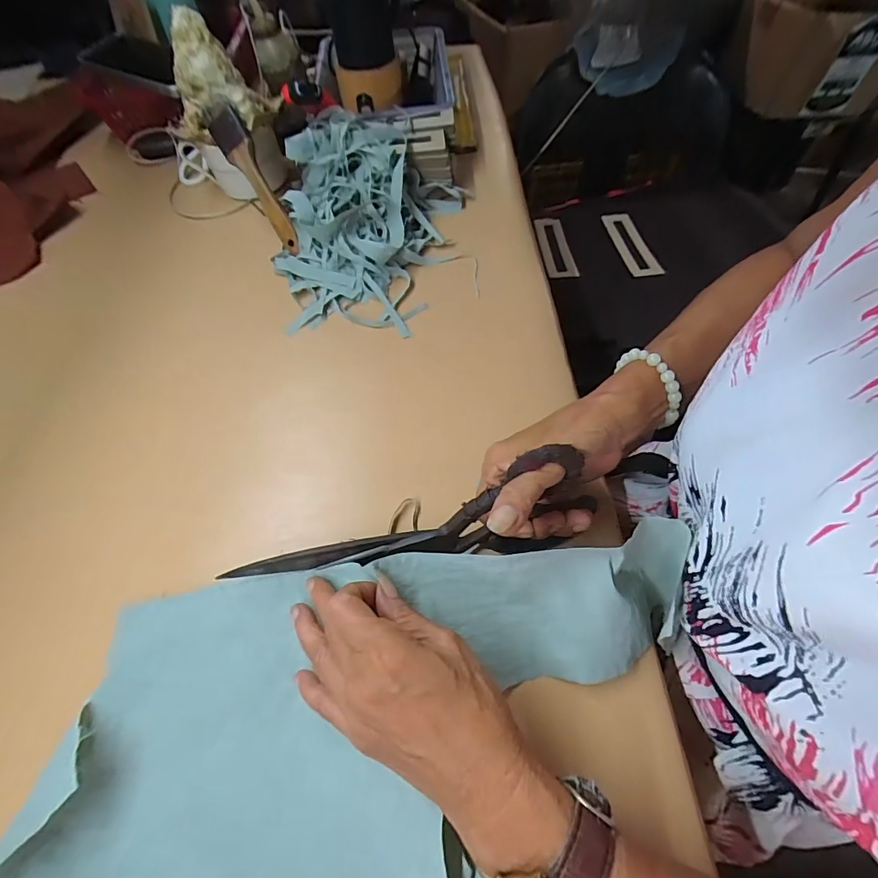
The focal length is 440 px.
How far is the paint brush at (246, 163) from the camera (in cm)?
45.7
